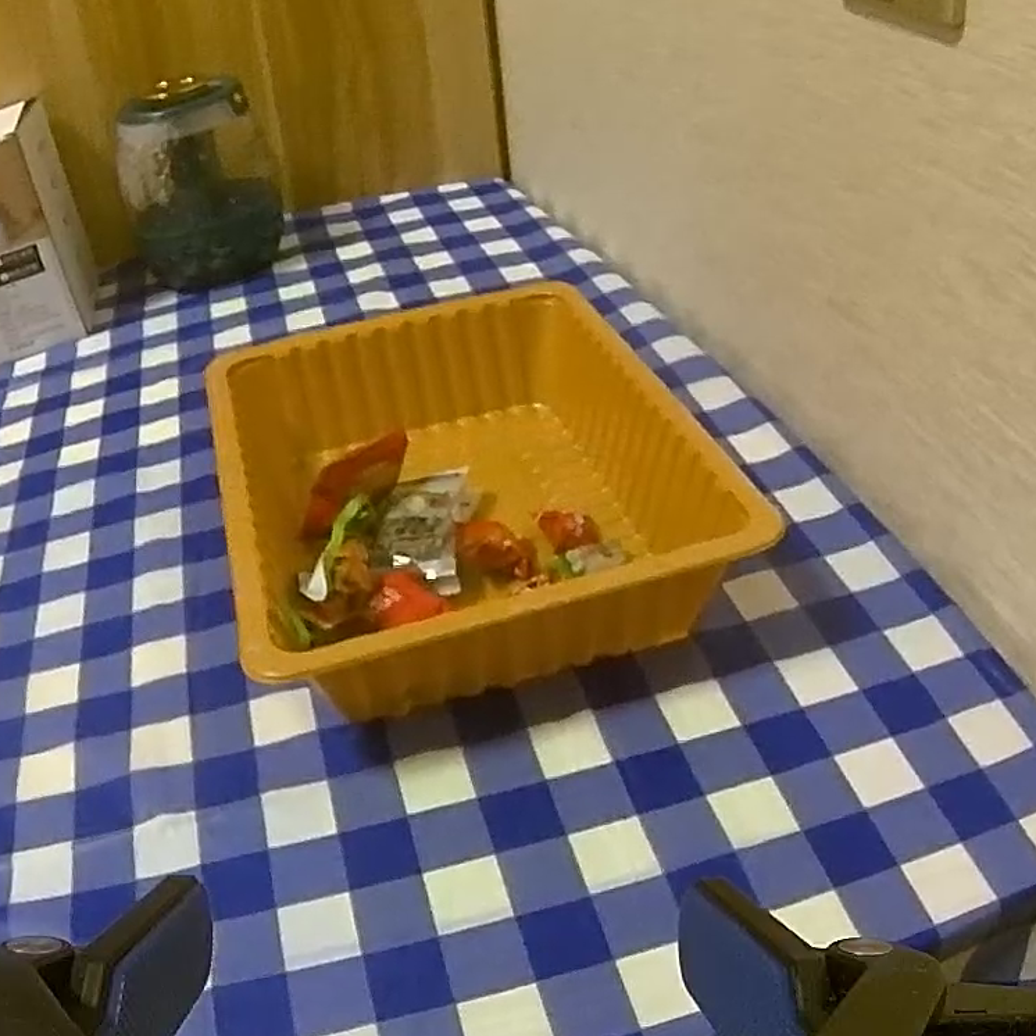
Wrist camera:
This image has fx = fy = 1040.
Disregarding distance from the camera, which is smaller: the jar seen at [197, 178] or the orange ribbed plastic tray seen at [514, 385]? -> jar
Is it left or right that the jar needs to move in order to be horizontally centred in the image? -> right
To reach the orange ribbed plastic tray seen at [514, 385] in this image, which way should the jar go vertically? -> down
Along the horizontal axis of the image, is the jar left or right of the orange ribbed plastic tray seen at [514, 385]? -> left
